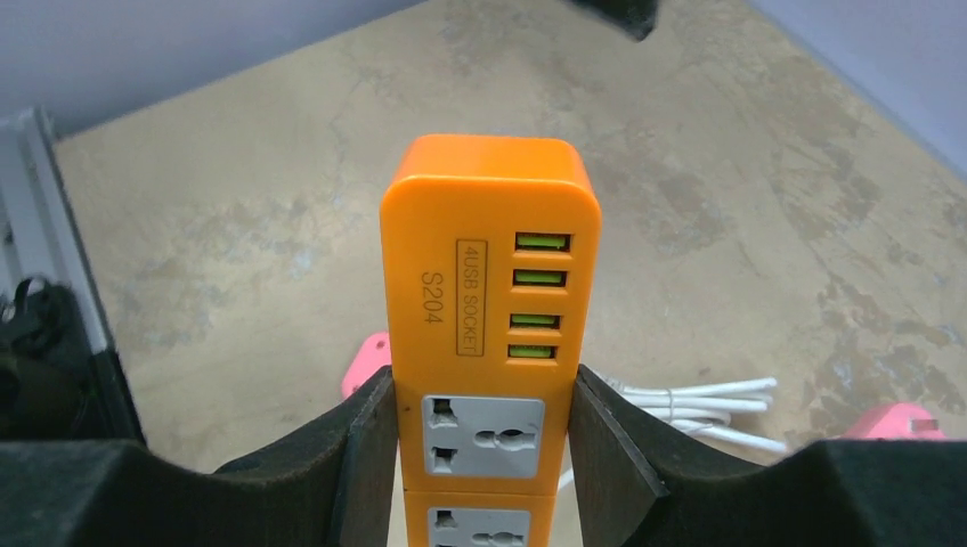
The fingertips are 22 cm off the work surface.
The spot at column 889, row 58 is 2 cm above the work surface.
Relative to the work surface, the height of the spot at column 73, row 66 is 4 cm.
